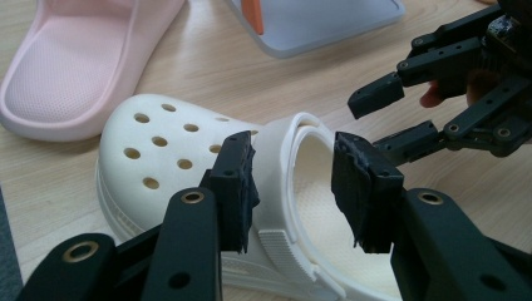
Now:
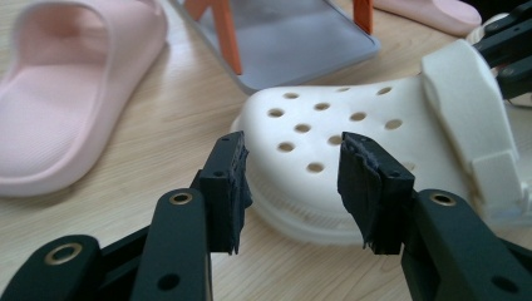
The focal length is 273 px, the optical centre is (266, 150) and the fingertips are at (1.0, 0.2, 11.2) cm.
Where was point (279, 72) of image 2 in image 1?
[298, 34]
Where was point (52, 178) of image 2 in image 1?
[81, 127]
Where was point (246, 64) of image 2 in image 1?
[268, 24]
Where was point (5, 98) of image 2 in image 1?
[33, 48]
